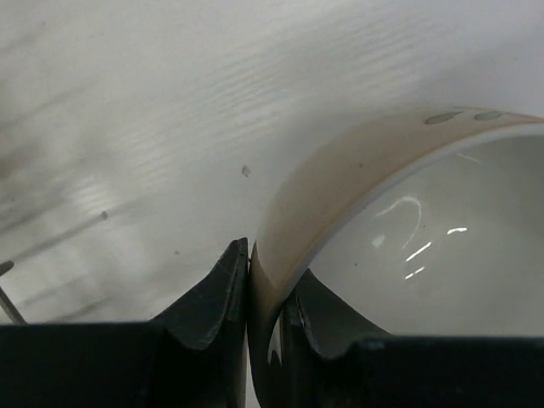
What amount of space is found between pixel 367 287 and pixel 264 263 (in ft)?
0.27

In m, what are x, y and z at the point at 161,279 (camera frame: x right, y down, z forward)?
(-0.056, 0.038, 0.218)

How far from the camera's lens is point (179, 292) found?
0.718ft

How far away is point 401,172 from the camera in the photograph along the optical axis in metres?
0.10

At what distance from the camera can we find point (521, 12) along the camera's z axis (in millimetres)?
173

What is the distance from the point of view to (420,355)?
33 millimetres

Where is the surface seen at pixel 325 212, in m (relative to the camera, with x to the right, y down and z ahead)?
(0.012, 0.002, 0.102)

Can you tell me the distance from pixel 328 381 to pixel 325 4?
167mm

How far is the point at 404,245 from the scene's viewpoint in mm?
184

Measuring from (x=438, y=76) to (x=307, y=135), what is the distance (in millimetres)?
60

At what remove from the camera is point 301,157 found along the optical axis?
195mm

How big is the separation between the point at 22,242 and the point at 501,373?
9.35 inches

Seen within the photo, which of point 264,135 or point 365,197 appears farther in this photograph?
point 264,135

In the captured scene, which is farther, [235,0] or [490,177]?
[235,0]

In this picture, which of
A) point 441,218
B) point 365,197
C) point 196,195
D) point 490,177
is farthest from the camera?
point 196,195

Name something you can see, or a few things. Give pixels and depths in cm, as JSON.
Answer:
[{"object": "beige bowl", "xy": [348, 177], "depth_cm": 10.8}]

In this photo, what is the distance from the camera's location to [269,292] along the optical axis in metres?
0.10

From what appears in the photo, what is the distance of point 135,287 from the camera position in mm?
220
